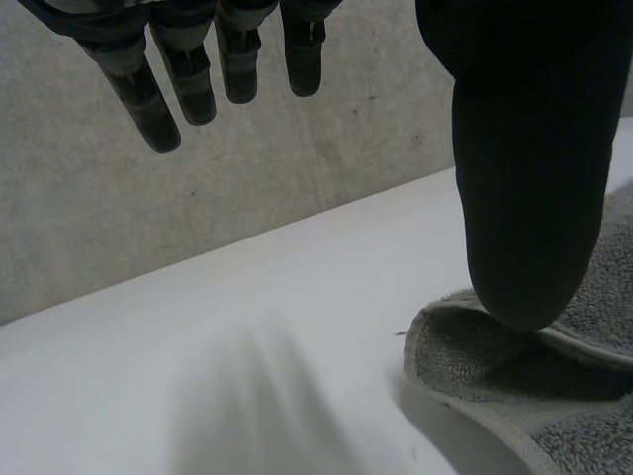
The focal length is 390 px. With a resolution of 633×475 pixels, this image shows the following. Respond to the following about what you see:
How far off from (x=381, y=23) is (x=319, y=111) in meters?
0.19

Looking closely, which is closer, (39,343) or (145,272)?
(39,343)

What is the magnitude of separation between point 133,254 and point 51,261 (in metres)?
0.11

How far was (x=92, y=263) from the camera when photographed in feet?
1.98

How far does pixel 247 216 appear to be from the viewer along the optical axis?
2.179ft

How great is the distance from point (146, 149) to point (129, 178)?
2.04 inches

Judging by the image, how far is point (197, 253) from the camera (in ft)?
2.12

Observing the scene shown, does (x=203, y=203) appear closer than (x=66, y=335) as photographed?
No

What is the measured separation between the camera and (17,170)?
21.41 inches

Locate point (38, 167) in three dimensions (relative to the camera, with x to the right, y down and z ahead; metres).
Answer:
(-0.400, -0.105, 0.551)

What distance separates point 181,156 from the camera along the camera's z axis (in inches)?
23.98

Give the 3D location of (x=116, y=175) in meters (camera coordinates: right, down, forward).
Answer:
(-0.305, -0.099, 0.585)

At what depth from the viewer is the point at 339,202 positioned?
712 mm

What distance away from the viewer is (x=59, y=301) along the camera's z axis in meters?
0.60

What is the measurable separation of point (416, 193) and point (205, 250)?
14.72 inches

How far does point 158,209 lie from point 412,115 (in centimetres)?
48.0

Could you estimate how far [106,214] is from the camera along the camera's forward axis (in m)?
0.59

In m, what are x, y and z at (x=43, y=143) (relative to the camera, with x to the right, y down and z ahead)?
(-0.390, -0.138, 0.546)

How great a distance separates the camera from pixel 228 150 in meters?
0.63

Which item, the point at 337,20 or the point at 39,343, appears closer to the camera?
the point at 39,343

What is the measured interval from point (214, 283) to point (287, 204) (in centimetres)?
22.7
